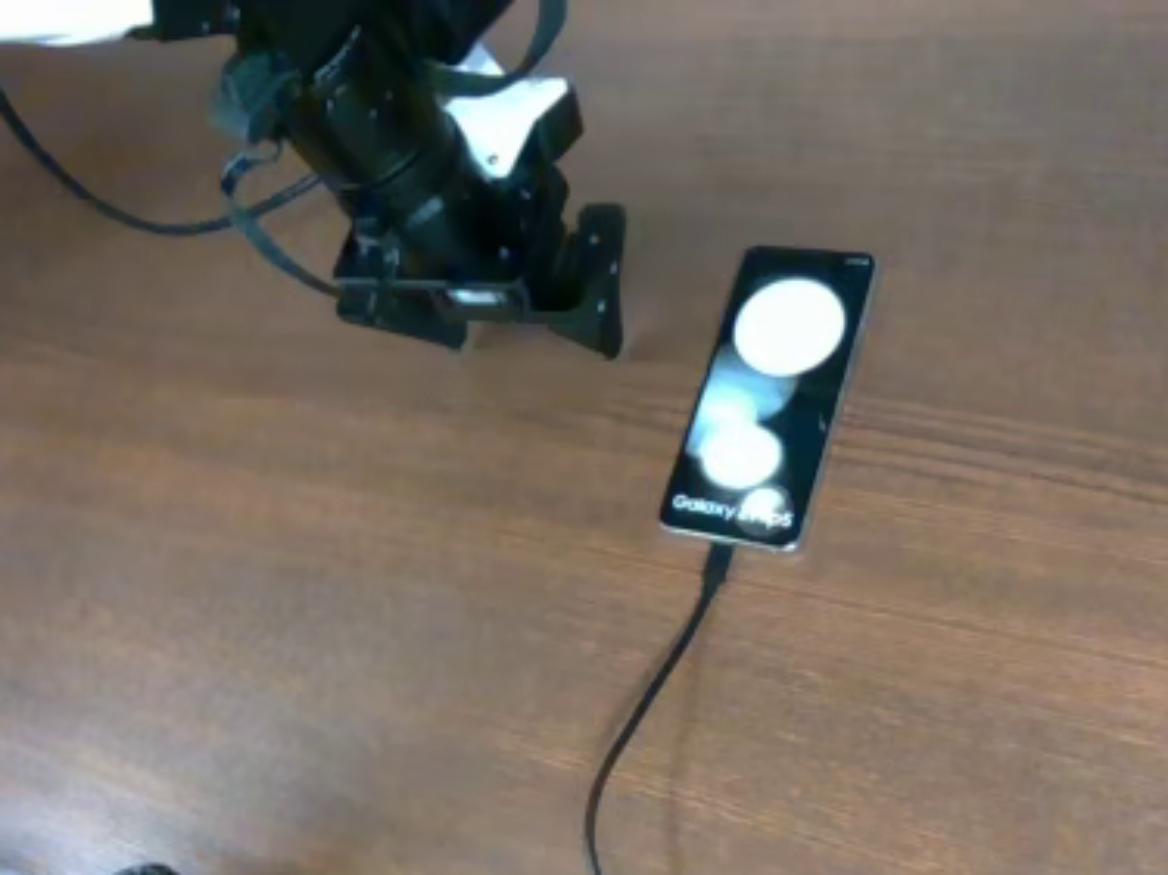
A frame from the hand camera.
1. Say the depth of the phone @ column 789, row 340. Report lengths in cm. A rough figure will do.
51
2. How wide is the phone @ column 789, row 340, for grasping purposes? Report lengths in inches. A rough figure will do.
3
